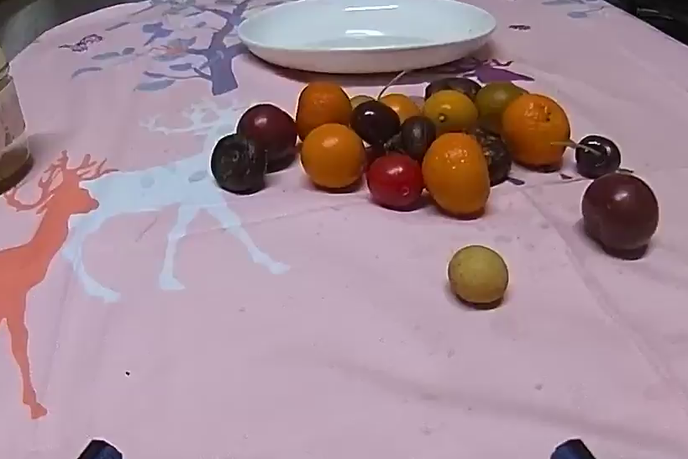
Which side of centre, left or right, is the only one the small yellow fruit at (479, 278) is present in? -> right
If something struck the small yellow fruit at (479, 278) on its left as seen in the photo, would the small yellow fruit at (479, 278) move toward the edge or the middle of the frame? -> the edge
